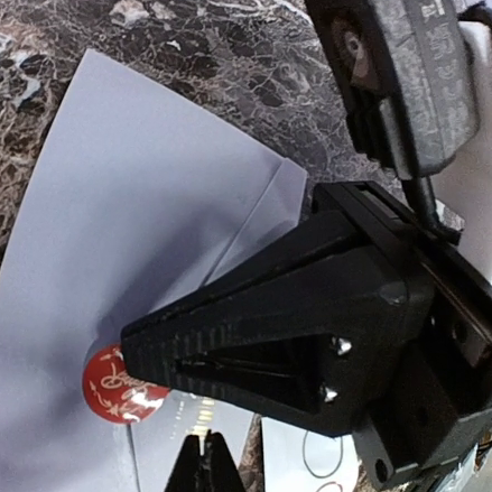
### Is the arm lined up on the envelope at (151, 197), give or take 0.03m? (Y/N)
N.

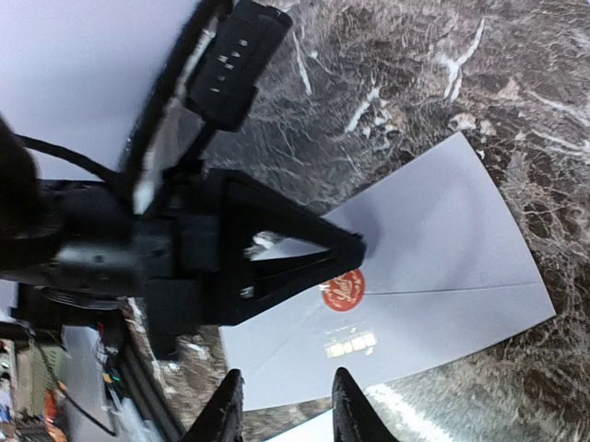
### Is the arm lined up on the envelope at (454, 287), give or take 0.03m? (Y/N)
N.

